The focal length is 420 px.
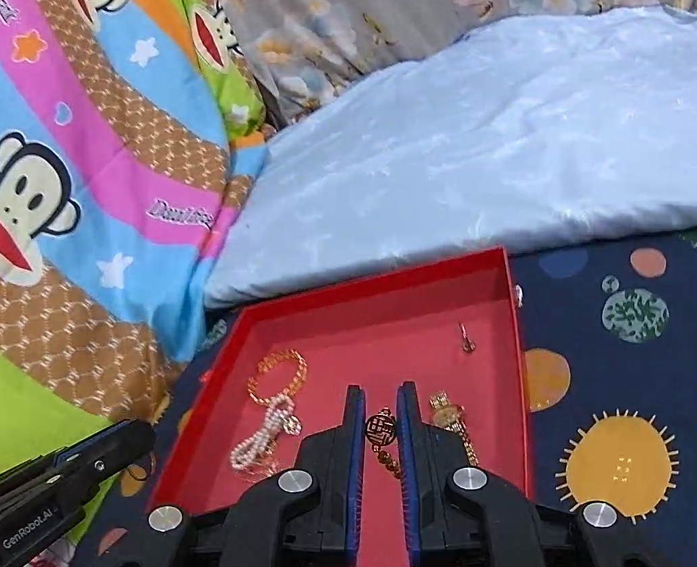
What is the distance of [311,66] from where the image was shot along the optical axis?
1.064 metres

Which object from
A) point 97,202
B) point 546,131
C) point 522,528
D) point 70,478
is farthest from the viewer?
point 97,202

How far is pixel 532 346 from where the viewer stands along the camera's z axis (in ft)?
0.876

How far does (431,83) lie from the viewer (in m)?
0.819

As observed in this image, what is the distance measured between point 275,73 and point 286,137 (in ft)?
1.141

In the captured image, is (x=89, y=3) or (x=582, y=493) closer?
(x=582, y=493)

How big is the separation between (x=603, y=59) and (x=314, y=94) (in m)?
0.786

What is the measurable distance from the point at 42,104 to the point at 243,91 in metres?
0.513

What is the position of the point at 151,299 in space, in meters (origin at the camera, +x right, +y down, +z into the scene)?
(-0.239, 0.018, 0.471)

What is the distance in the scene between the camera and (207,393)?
31.9 cm

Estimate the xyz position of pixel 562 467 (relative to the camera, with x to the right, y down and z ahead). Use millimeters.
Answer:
(116, 101, 193)

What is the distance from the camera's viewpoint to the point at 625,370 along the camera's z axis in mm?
216

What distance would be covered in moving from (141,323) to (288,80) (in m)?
0.887

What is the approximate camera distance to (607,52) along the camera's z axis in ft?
2.006

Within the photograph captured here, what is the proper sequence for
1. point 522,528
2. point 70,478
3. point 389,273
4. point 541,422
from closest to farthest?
point 522,528 < point 70,478 < point 541,422 < point 389,273

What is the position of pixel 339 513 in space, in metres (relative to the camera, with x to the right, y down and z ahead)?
(-0.002, 0.042, 0.069)

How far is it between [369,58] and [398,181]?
2.362 ft

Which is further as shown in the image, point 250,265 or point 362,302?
point 250,265

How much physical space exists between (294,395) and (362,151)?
1.391 feet

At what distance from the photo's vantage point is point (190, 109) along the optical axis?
2.328 ft

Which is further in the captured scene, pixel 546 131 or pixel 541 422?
pixel 546 131

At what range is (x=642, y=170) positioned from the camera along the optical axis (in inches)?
12.10

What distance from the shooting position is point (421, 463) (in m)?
0.080
